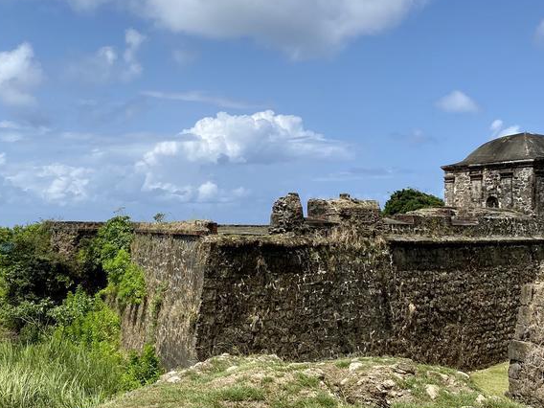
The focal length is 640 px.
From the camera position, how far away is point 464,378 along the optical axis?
10894 millimetres

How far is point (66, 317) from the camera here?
19277 mm

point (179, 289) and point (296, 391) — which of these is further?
point (179, 289)

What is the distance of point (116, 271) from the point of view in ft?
64.4

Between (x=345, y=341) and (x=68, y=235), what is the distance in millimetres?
10294

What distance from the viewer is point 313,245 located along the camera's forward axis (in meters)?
15.4

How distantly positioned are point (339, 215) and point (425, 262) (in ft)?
11.4

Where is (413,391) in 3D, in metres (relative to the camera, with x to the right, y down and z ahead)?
(2.18, 2.90, 9.97)

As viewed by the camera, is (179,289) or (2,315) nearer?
(179,289)

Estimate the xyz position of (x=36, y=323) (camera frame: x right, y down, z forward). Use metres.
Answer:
(-7.16, 3.63, 19.37)

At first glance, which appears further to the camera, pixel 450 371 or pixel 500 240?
pixel 500 240

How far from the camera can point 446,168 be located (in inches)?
1107

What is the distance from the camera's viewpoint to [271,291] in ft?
47.7

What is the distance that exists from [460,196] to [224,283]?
16.3 metres

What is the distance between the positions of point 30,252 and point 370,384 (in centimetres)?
1409

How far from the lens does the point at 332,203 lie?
54.9ft

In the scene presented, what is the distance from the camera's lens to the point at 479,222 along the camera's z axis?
20222 mm

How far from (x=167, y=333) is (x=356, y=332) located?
186 inches

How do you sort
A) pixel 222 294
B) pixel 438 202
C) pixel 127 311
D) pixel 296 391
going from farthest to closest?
pixel 438 202 > pixel 127 311 > pixel 222 294 > pixel 296 391

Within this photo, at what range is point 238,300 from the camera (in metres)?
14.1

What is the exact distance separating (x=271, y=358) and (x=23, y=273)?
35.7 ft

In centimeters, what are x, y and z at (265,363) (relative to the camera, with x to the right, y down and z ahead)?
(-11, 289, 1161)

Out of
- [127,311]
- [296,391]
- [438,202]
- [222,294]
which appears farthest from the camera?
[438,202]
